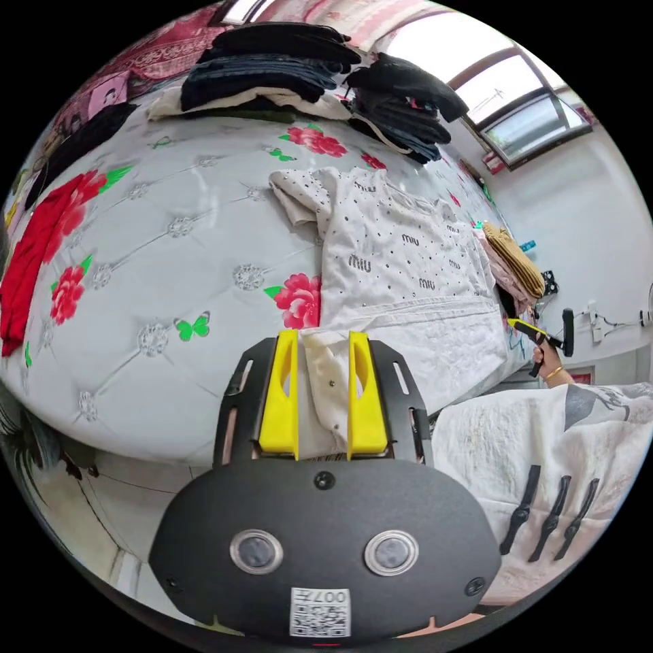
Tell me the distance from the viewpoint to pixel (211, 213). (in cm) Roughly 22.3 cm.
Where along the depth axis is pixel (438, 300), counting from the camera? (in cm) Roughly 38.3 cm.
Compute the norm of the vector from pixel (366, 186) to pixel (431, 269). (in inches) Roughly 9.5 in.
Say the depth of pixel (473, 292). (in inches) Roughly 19.4 in.
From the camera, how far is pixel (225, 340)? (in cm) Roughly 20.5 cm.
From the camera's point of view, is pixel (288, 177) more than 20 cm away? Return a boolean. True
